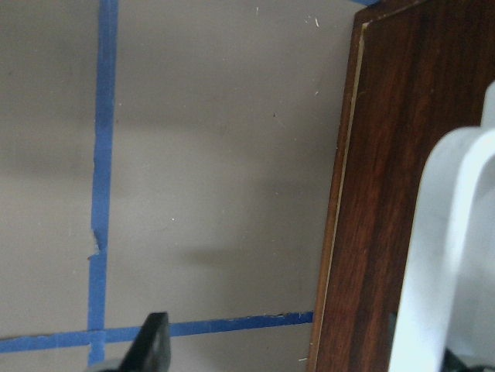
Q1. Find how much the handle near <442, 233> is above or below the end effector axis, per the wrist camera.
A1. Nudge it 1.8 inches up.

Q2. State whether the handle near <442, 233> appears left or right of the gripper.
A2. Confirmed: right.

